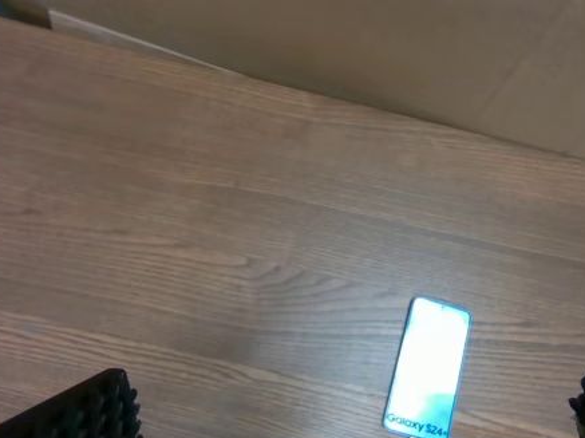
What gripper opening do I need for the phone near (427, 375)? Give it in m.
0.076m
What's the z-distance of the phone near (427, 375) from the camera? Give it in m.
0.507m
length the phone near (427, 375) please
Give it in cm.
15.6cm
